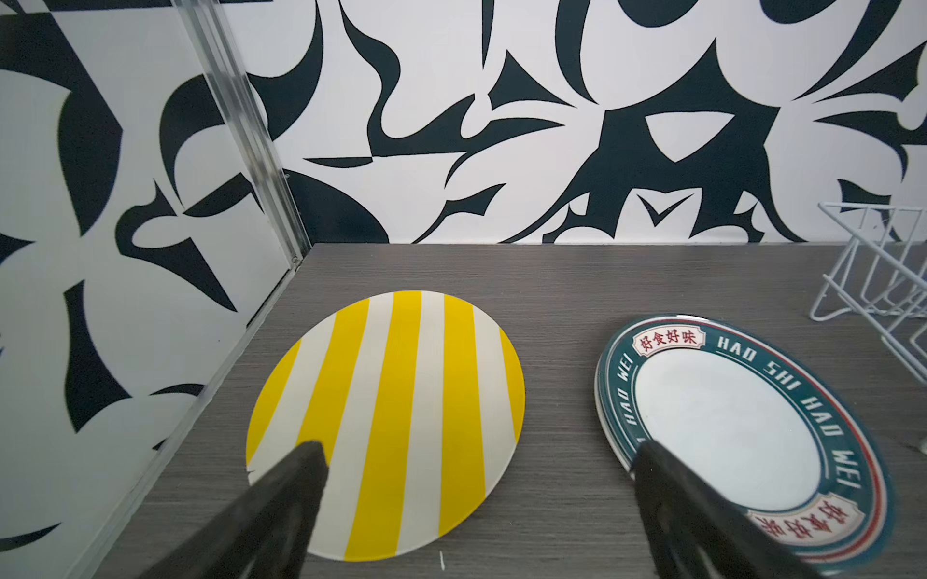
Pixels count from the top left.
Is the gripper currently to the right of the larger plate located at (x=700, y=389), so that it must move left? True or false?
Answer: false
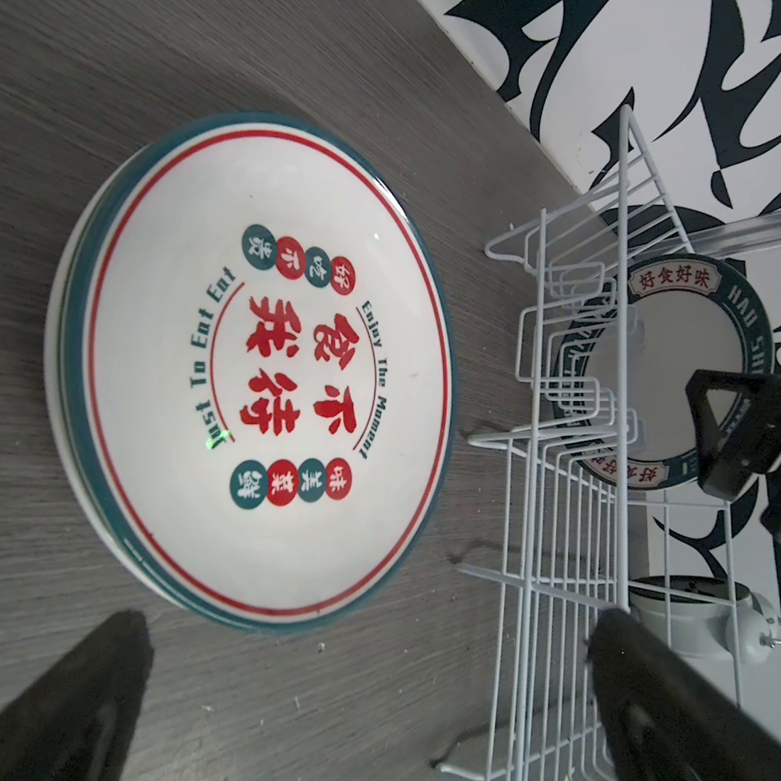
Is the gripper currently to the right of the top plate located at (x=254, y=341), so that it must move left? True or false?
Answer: true
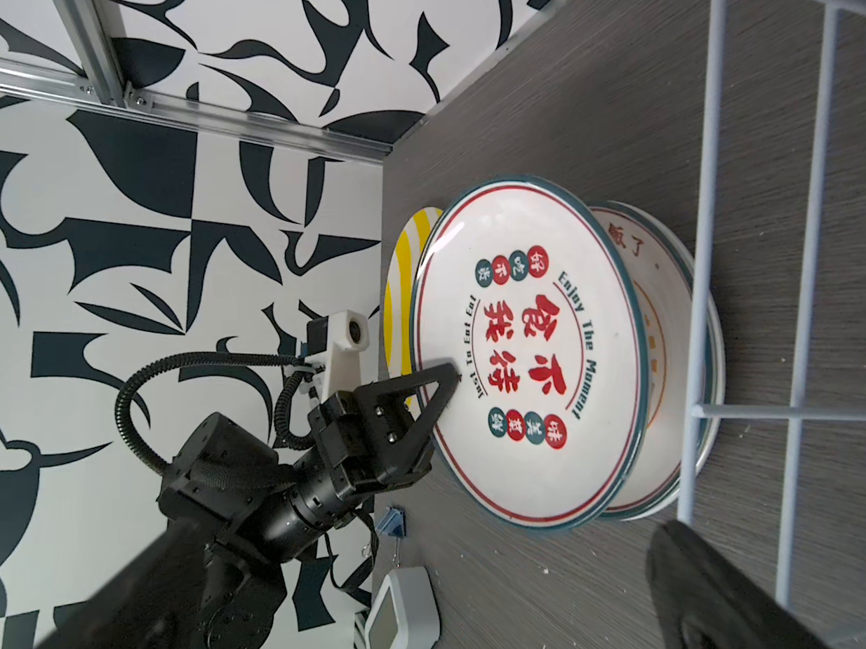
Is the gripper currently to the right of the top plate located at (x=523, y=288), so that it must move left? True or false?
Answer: false
